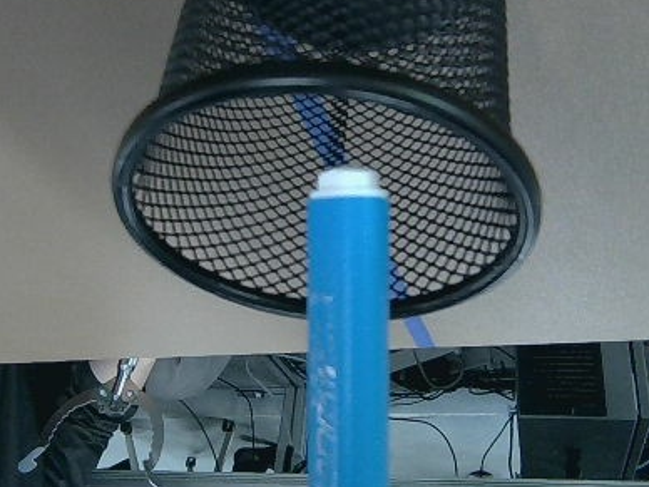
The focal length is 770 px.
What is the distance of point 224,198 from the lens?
0.207 metres

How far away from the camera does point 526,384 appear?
1.510 meters

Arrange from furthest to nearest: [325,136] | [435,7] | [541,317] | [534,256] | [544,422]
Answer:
1. [544,422]
2. [541,317]
3. [534,256]
4. [325,136]
5. [435,7]

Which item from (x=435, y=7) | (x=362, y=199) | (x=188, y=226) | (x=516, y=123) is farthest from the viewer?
(x=516, y=123)

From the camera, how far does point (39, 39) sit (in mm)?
267

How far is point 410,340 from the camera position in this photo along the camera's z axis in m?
0.445

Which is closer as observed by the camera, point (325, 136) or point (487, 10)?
point (487, 10)

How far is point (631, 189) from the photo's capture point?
308mm

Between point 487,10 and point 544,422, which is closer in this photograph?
point 487,10

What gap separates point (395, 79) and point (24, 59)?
0.191 meters

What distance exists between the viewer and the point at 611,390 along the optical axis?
4.736 ft

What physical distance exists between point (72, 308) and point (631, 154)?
317 mm

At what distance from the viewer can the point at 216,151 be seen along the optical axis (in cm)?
20.2

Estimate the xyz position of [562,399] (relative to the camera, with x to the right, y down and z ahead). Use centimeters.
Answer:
(44.4, 29.1, 146.7)

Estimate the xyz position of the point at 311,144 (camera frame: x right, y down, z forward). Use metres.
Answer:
(-0.004, -0.028, 0.220)

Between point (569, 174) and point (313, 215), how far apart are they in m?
0.207

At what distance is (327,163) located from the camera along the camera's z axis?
8.77 inches

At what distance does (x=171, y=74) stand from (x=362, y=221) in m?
0.068

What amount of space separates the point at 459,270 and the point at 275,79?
82 millimetres

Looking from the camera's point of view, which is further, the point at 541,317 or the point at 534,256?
the point at 541,317

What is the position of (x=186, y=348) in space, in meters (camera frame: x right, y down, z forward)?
(-0.088, 0.067, 0.487)

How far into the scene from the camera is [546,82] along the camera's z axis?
265 mm

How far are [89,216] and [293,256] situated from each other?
0.183 metres
